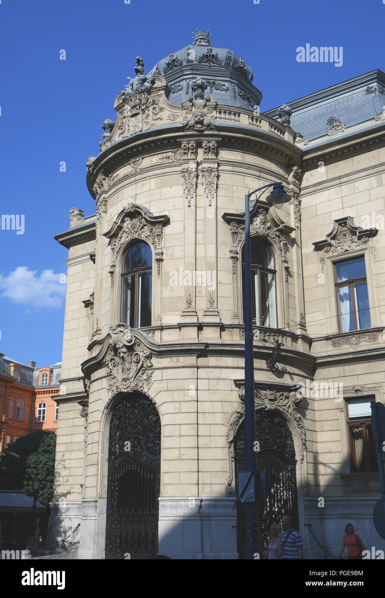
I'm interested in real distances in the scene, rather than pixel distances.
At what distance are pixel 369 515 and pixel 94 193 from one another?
1609 cm

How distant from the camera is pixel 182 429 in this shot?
1923cm

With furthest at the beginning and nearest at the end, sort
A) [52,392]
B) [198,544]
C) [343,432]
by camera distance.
[52,392], [343,432], [198,544]

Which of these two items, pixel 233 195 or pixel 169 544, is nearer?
pixel 169 544

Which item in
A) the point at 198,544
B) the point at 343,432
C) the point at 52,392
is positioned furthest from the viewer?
the point at 52,392

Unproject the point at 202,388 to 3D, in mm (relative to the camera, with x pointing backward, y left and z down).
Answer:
(-19641, -302, 2786)

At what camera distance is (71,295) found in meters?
31.7

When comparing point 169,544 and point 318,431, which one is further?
point 318,431

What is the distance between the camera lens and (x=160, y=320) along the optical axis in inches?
821

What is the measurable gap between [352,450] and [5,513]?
26.5 meters

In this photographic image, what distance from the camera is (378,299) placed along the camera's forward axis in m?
21.5

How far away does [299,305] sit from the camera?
22.8 metres

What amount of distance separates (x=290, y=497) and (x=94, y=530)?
6380 mm

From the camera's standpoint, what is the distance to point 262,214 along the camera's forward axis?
74.2 feet

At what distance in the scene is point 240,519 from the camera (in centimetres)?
1872

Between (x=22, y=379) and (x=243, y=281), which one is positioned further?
(x=22, y=379)

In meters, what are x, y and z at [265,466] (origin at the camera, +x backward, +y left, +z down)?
(-20.03, -2.32, 5.35)

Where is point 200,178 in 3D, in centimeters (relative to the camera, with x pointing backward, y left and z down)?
(-2202, -26, -422)

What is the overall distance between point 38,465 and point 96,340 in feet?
70.7

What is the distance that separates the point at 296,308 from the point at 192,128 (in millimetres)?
7378

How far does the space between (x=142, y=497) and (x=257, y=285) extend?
8.08m

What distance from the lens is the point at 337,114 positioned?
27328 millimetres

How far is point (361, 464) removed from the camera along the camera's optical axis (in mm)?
20750
